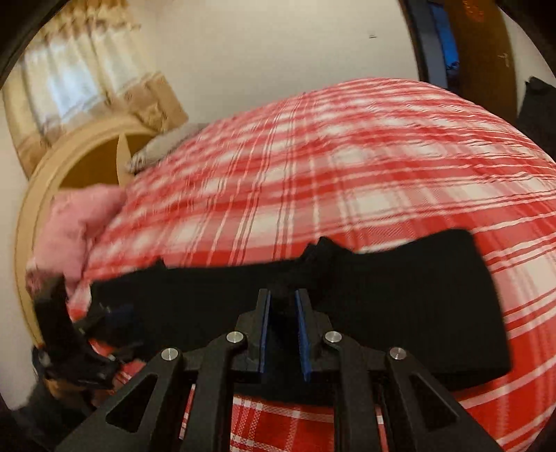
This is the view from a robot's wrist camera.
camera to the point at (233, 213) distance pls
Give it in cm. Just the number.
35.7
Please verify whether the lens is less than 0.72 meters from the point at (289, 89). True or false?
False.
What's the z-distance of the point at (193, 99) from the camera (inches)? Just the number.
60.9
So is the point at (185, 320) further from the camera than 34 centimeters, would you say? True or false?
False.
